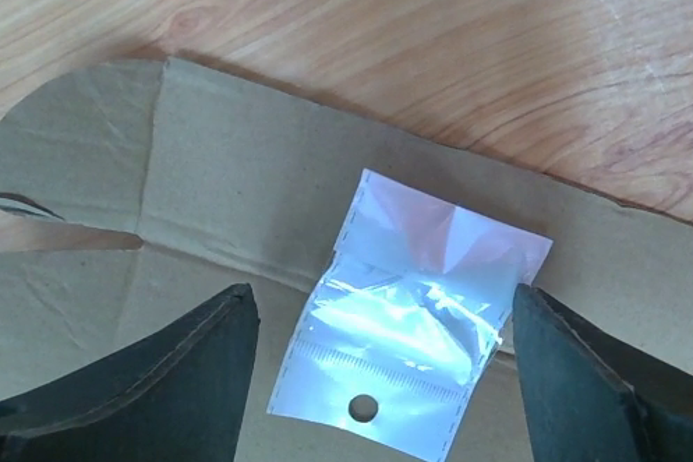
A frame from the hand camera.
(1) From the wrist camera view, how far is the small white packet from the fingertips, in inches? Just the number.
Solution: 0.5
